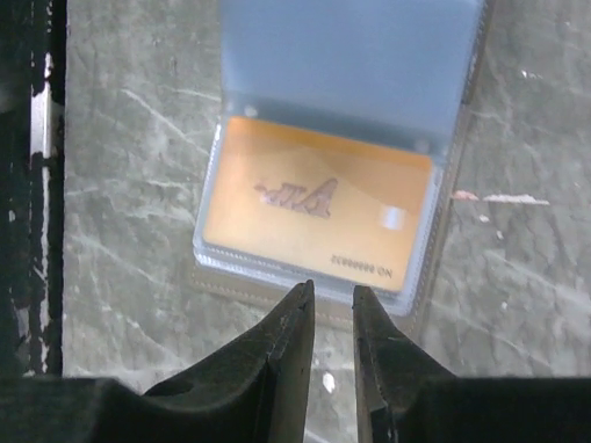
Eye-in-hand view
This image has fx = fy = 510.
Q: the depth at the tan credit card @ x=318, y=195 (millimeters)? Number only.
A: 202
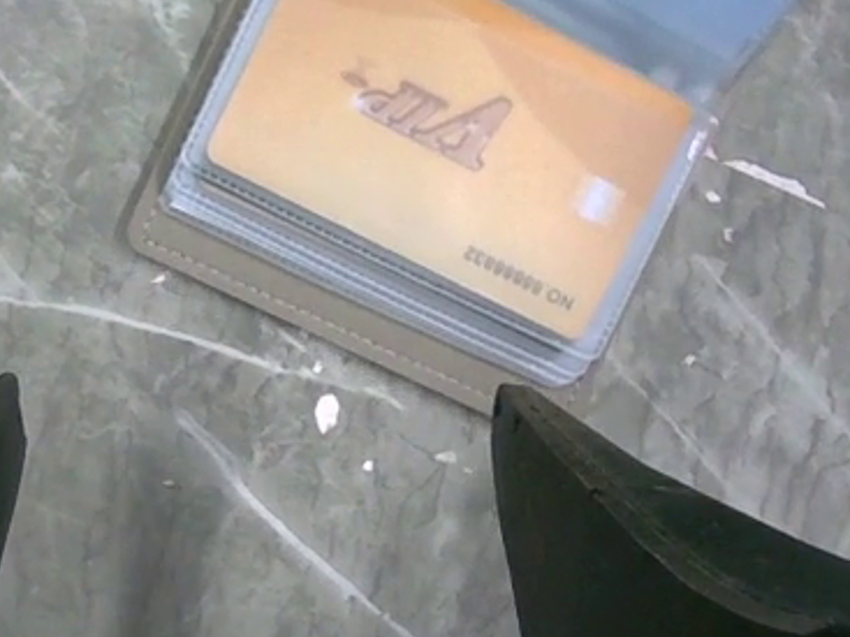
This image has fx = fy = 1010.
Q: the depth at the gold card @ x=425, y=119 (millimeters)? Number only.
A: 202
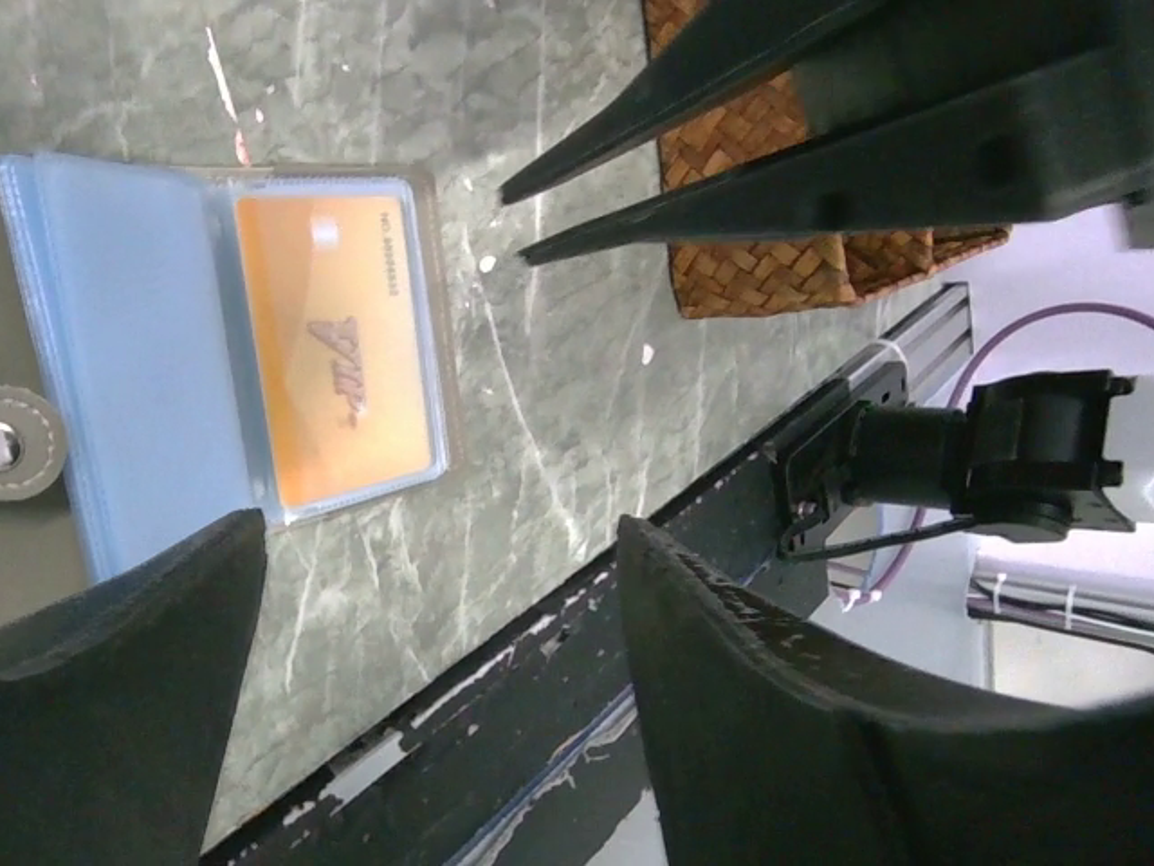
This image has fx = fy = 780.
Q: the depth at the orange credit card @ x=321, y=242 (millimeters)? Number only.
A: 223
